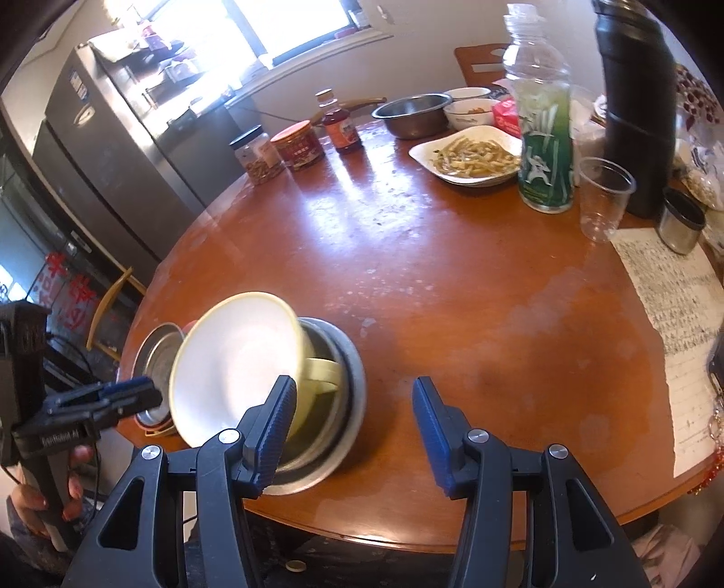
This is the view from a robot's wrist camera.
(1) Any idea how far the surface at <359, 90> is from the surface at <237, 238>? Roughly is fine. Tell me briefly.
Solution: Approximately 112 cm.
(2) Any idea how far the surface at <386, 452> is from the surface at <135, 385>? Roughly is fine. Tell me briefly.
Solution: Approximately 23 cm.
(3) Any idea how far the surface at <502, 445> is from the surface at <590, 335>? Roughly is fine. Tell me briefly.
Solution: Approximately 18 cm.
